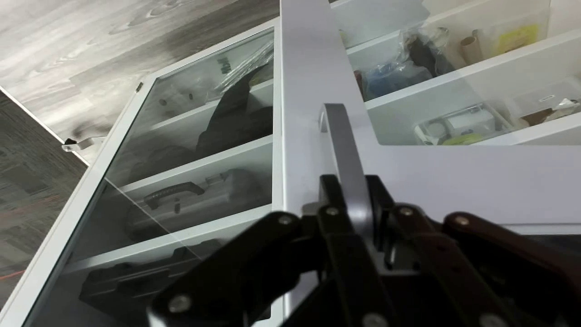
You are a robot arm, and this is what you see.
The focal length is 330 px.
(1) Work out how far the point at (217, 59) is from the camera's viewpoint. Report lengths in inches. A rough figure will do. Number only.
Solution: 47
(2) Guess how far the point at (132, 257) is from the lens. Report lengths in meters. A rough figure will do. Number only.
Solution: 0.66
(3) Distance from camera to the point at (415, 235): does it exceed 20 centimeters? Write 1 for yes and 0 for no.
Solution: 0
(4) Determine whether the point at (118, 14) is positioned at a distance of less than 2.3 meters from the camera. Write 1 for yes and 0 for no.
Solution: 1
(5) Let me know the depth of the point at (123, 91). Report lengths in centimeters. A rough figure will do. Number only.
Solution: 144
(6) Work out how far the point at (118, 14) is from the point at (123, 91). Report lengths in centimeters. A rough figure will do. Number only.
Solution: 33
